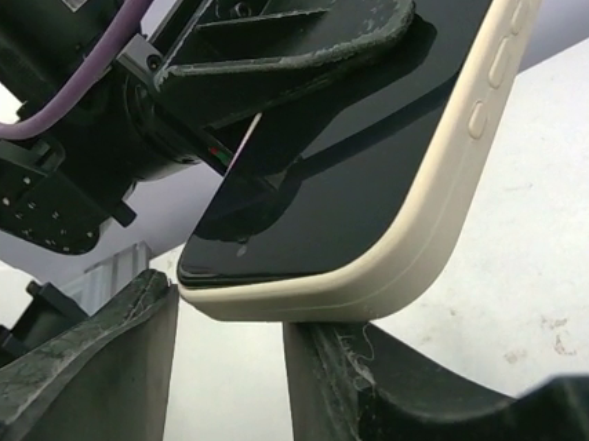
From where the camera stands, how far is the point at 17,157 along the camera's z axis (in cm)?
28.3

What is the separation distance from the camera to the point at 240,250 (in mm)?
125

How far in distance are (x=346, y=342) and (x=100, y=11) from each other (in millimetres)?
199

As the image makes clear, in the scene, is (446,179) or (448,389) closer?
(448,389)

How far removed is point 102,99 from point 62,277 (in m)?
0.573

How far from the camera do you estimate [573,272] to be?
46.5 cm

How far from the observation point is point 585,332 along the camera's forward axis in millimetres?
422

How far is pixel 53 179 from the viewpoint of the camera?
0.921ft

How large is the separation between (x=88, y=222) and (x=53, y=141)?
0.044m

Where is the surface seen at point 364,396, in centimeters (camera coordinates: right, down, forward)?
(0.8, 2.1, 7.4)

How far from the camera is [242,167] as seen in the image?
0.152 metres

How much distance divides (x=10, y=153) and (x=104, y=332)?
8.81 inches

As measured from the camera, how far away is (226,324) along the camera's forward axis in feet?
1.908

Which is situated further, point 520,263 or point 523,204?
point 523,204

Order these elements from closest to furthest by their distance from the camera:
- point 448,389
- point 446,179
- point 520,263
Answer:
1. point 448,389
2. point 446,179
3. point 520,263

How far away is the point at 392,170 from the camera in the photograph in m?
0.103

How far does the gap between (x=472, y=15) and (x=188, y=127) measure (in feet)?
0.333

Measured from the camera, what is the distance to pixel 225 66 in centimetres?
15.6

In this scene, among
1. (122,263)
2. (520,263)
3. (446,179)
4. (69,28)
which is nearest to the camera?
(446,179)

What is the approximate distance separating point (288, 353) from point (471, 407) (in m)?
0.064

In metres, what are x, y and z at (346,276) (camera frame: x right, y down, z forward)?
(0.008, 0.009, 0.096)

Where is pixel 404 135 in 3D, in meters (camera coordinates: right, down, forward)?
(0.019, -0.015, 0.107)
